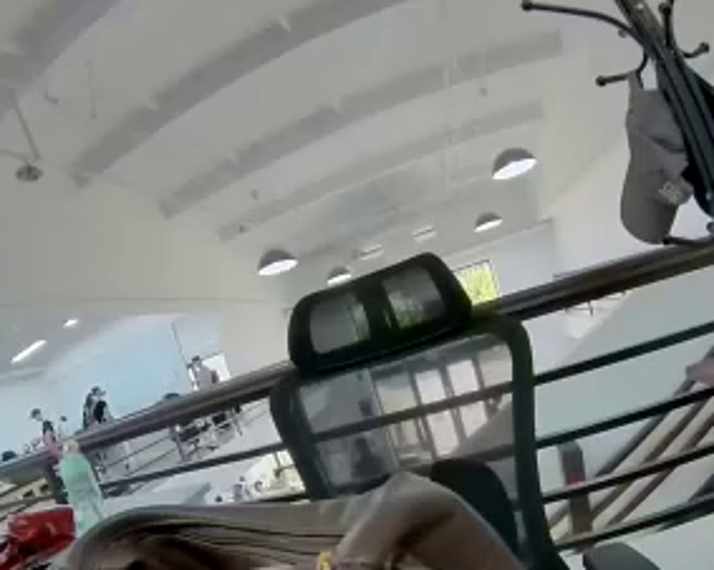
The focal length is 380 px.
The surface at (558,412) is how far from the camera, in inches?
79.5
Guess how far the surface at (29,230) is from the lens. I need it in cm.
375.6
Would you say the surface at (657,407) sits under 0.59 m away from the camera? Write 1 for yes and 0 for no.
0
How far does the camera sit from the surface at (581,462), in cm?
194.6
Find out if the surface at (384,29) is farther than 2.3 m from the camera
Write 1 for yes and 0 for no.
1
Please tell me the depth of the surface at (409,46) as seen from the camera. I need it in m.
3.579
